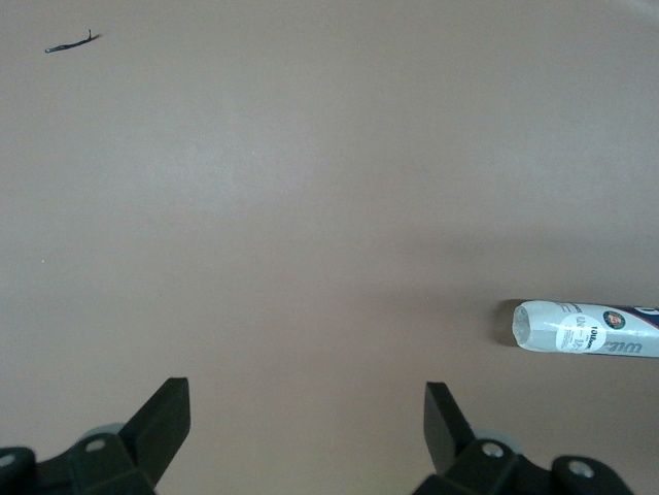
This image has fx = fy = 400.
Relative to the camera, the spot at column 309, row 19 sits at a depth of 58.4 cm.
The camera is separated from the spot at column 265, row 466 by 68.3 cm.
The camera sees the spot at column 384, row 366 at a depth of 65.2 cm.
